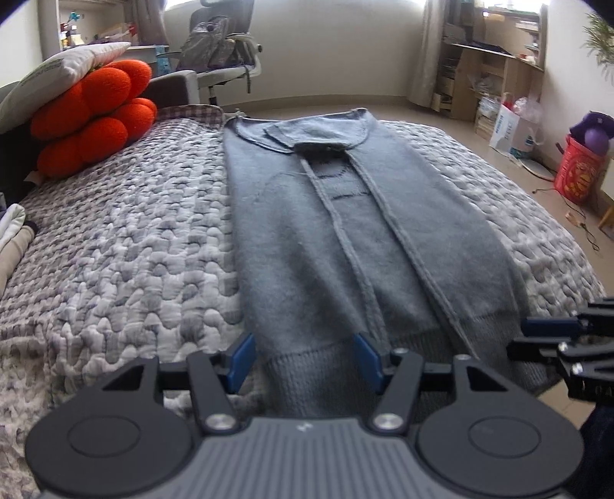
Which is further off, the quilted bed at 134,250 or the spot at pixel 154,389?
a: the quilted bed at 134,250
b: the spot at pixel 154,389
a
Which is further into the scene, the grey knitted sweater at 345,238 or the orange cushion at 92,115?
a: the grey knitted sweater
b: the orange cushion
b
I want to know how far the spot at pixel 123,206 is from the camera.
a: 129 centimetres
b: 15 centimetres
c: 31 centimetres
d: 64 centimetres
c
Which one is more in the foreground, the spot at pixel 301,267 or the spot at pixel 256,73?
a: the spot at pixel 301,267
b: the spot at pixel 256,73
a
